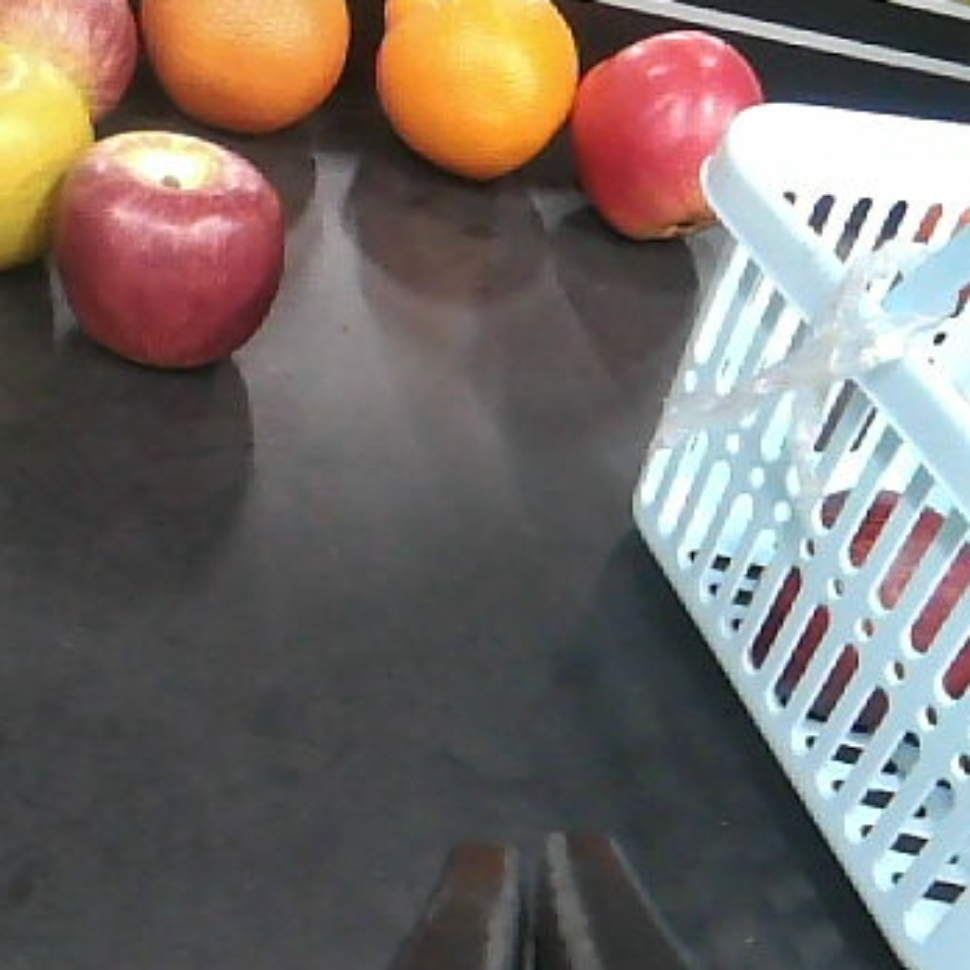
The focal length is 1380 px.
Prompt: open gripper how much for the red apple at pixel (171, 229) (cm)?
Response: 7.7 cm

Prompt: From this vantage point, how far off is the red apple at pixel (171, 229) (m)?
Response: 0.466 m

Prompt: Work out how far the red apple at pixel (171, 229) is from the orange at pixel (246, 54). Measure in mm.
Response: 185 mm

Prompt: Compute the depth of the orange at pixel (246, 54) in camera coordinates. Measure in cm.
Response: 61.1 cm

